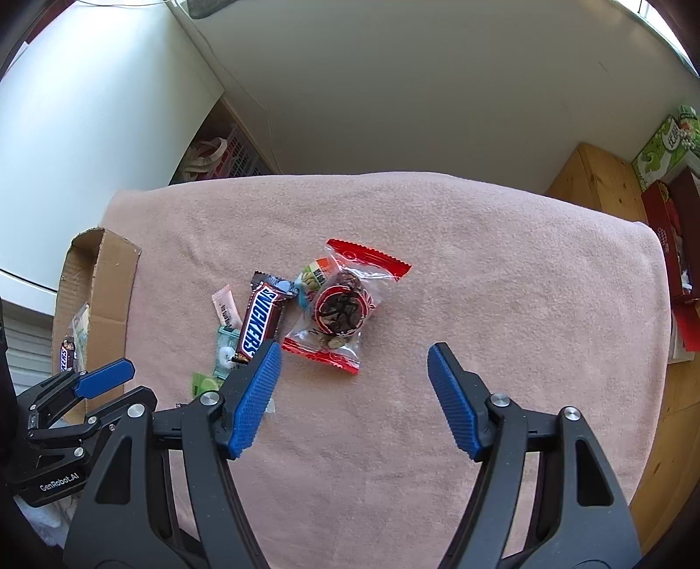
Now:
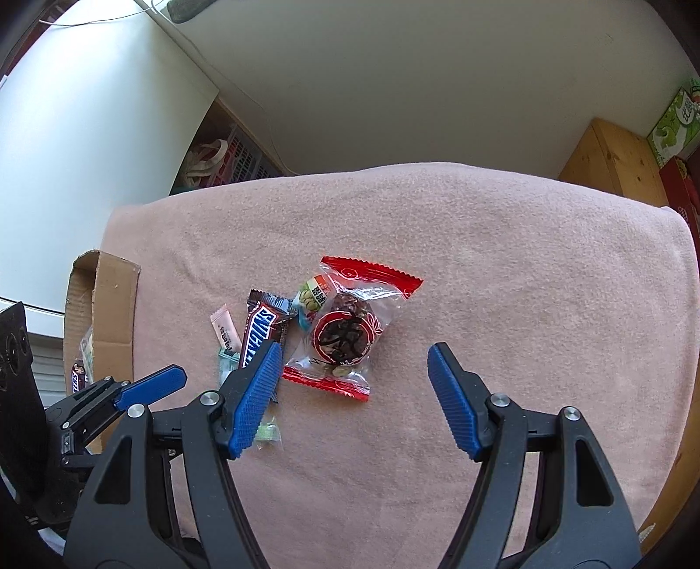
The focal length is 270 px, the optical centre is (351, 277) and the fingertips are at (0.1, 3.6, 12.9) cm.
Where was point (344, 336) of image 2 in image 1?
[341, 309]
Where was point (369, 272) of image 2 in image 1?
[365, 256]
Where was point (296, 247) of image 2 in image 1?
[299, 236]
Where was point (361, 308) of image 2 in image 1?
[358, 285]
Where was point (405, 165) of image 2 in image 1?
[399, 172]
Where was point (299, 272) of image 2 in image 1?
[300, 258]
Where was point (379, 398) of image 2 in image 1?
[367, 372]
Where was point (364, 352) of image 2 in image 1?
[358, 325]
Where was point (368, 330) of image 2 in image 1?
[363, 305]
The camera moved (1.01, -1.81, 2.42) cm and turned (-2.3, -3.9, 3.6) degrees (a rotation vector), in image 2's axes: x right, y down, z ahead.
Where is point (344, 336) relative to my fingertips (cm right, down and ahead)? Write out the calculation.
Match in image 1: (341, 309)
Lens distortion: small
Without the rotation = (341, 309) rotated by (2.3, 3.9, -3.6) degrees = (361, 298)
Parallax in y = 298 - 336 = -38 px
Pixels from centre = 298 - 277 = 21 px
Depth = (focal length * move down - pixels from centre * move ahead) / parallax = (270 * (-1.81) - 21 * 2.42) / (-38) = (-488.7 - 50.82) / (-38) = -539.52 / (-38) = 14.2 cm
Right of the camera = (x - centre x) * depth / focal length = (344 - 351) * 14.2 / 270 = -0.4 cm
Down from the camera = (y - centre y) * depth / focal length = (336 - 277) * 14.2 / 270 = 3.1 cm
Offset = (right, down, depth) - fingertips = (-0.4, 3.1, 14.2) - (0.1, 3.6, 12.9) = (-0.5, -0.5, 1.3) cm
Would the fingertips close on that exact spot? maybe
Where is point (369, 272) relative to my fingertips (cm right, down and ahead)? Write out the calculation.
Match in image 1: (365, 256)
Lens distortion: small
Without the rotation = (365, 256) rotated by (2.3, 3.9, -3.6) degrees = (382, 243)
Parallax in y = 243 - 272 = -29 px
Pixels from centre = 243 - 277 = -34 px
Depth = (focal length * move down - pixels from centre * move ahead) / parallax = (270 * (-1.81) - (-34) * 2.42) / (-29) = (-488.7 - (-82.28)) / (-29) = -406.42 / (-29) = 14.0 cm
Right of the camera = (x - centre x) * depth / focal length = (369 - 351) * 14.0 / 270 = 0.9 cm
Down from the camera = (y - centre y) * depth / focal length = (272 - 277) * 14.0 / 270 = -0.3 cm
Offset = (right, down, depth) - fingertips = (0.9, -0.3, 14.0) - (0.1, 3.6, 12.9) = (0.8, -3.9, 1.1) cm
Would the fingertips close on that exact spot? no
